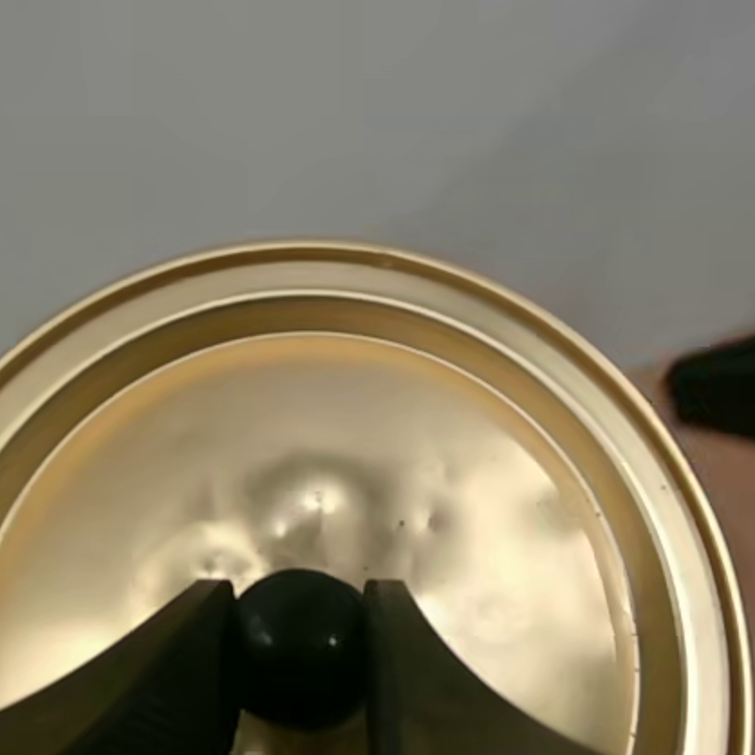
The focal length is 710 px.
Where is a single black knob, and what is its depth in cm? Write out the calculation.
Pixel: (302, 649)
Edge pixels: (299, 569), (299, 728)
Apparent size = 728 - 569 = 159 px
Actual size ~ 2.6 cm
Depth = focal length * actual size / apparent size = 710 * 2.6 / 159 = 11.6 cm
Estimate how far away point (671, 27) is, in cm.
26.2
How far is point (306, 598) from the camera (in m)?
0.117
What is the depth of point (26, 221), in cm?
21.2
